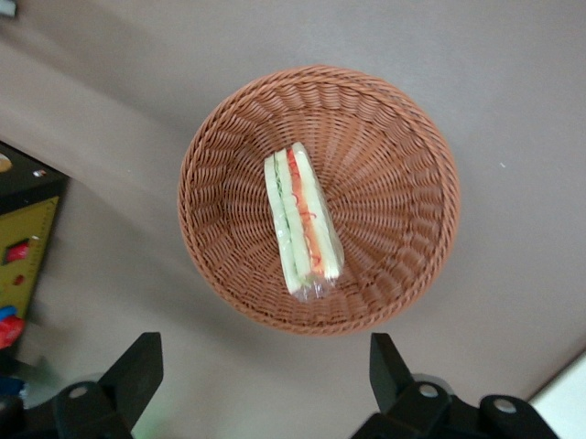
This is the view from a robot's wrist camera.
Would pulling the basket at column 403, row 165 to the left bring it closer to the centre of the photo?
Answer:
yes
If this photo were placed immediately to the right of another photo, would the basket at column 403, row 165 be closer to the join than to this photo's outer edge?
Answer:
no
